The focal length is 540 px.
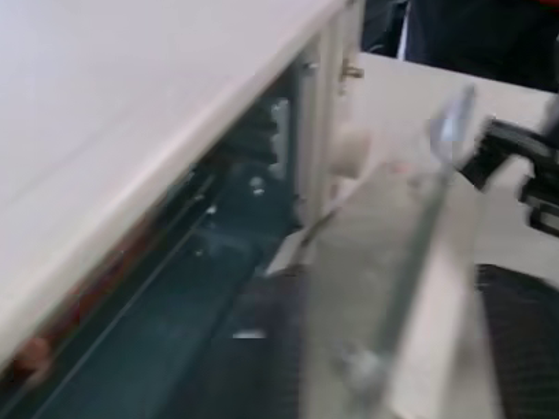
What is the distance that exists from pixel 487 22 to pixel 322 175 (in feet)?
2.10

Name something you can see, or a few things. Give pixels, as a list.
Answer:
- glass pane [377,312]

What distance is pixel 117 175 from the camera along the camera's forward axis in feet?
0.51

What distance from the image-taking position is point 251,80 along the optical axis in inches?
7.96

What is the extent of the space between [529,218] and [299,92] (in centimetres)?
15.0

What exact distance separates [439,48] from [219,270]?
67.2 cm

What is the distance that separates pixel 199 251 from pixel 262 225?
4.6 centimetres

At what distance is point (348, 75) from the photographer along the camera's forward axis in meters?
0.32

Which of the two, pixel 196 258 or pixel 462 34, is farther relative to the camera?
pixel 462 34

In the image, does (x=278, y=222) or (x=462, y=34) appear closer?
(x=278, y=222)

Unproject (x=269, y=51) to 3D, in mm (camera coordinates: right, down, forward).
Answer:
(-4, -63, 218)

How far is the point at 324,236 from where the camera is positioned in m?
0.36

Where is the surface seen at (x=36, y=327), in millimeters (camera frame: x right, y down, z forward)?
(-54, 27, 125)

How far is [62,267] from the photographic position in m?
0.13

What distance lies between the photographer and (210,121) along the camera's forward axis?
18.0 cm

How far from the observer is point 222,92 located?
0.627 feet

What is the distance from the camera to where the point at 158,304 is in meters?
0.34
